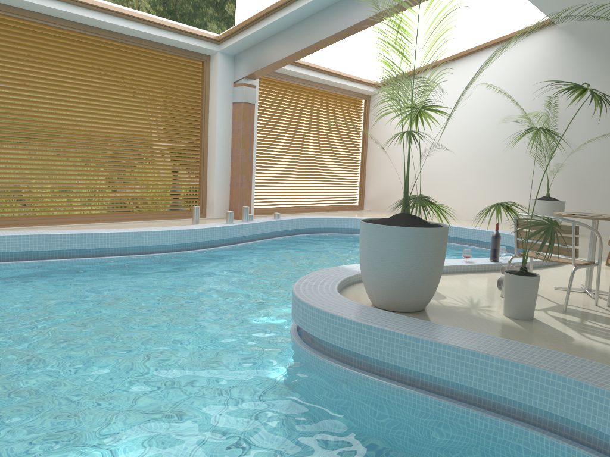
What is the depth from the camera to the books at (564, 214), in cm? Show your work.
Opposite edges: (553, 213), (574, 213)
True span across the view ≈ 19.4 cm
Span in the image = 574 − 553 = 21 px
Focal length ≈ 530 px
Depth = focal length × true span / span in the image = 530 × 19.4 / 21 = 489.6 cm
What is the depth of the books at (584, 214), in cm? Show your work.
Opposite edges: (567, 213), (605, 215)
True span across the view ≈ 34.6 cm
Span in the image = √((605 − 567)² + (215 − 213)²) = 38 px
Depth = focal length × true span / span in the image = 530 × 34.6 / 38 = 482.6 cm
